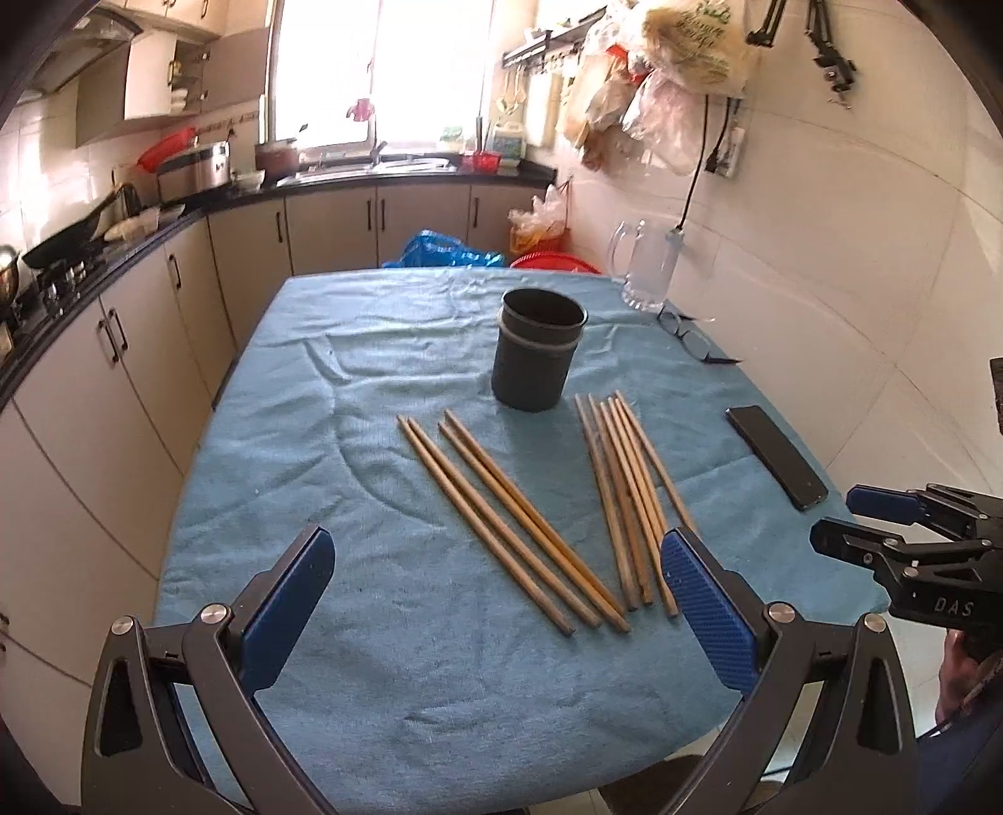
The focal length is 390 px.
**Does the black phone appear somewhere other than right of the photo's centre?**
No

**To blur out the black phone for privacy, which half of the image should I blur, right or left?**
Right

